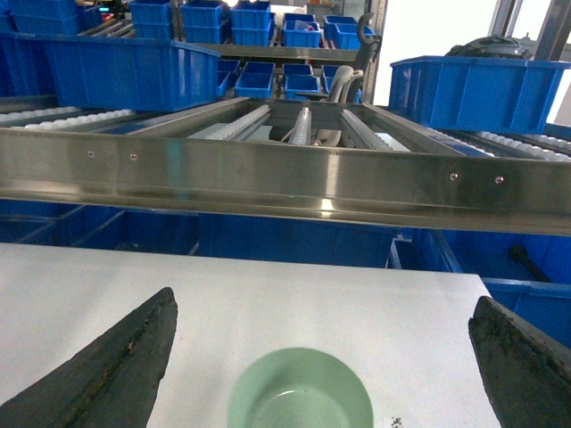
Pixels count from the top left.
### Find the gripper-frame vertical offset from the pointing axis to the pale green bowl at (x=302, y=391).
Down by 24.6 centimetres.

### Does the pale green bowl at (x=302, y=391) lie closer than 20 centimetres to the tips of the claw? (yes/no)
No.

